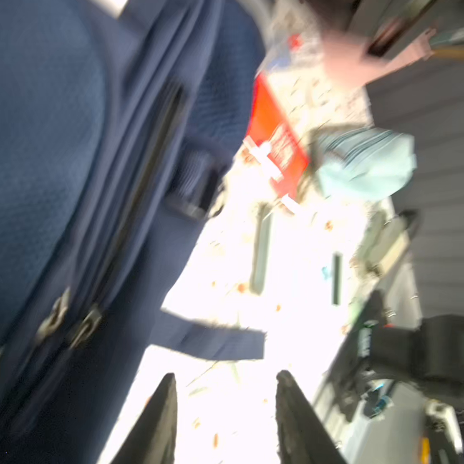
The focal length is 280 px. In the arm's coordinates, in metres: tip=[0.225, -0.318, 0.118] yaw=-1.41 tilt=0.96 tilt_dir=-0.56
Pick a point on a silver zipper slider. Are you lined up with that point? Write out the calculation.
Silver zipper slider: at (54, 321)
Going straight down, the gripper lands at: (142, 359)
Gap right in the picture ≈ -0.041 m
Gap up in the picture ≈ 0.020 m
Picture right, in the arm's axes = (cos(yaw), sin(yaw)) = (cos(-1.41), sin(-1.41)) = (0.160, -0.987)
Picture up, in the arm's axes = (-sin(yaw), cos(yaw)) = (0.987, 0.160)
Move = gap right × picture right + gap up × picture up = -0.041 × (0.160, -0.987) + 0.020 × (0.987, 0.160) = (0.013, 0.044) m
New position = tip + move = (0.225, -0.318) + (0.013, 0.044) = (0.238, -0.274) m
Distance to move = √(0.013² + 0.044²) = 0.046 m
Lined up (within 0.02 m)? 0.046 ≥ 0.02, so no
